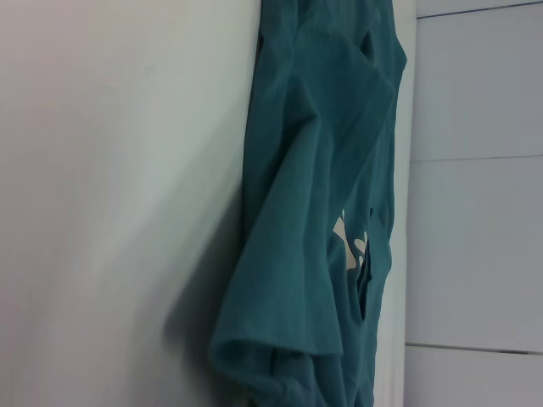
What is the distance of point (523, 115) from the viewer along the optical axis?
105.8 cm

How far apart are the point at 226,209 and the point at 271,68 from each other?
0.081 m

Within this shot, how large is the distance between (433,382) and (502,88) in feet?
2.053

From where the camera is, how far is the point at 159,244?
0.551ft

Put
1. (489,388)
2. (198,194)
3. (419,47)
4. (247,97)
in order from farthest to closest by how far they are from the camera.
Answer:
1. (419,47)
2. (489,388)
3. (247,97)
4. (198,194)

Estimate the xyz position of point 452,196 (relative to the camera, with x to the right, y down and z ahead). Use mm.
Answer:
(369, -22, 1030)

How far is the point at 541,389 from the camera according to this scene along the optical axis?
83.6 cm

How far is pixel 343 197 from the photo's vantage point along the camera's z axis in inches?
12.97

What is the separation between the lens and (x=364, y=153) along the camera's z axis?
0.324 m

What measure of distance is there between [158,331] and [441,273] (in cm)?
88.2

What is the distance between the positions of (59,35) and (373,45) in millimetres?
463

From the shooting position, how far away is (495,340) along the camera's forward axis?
0.889m

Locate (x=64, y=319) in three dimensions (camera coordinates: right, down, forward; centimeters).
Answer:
(-5.0, 2.8, 13.0)

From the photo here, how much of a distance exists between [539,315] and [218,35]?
0.867 metres

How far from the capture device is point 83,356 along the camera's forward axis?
0.135 meters

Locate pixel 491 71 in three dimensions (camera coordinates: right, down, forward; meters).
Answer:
(0.485, -0.293, 1.124)

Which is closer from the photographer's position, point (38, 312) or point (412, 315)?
point (38, 312)

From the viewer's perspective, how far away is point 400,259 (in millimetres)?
881

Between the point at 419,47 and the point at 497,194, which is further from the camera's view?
the point at 419,47

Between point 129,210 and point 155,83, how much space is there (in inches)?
1.72

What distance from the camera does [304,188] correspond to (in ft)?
0.778

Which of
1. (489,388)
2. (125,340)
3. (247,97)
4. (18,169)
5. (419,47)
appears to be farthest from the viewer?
(419,47)

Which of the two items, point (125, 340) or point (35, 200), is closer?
point (35, 200)
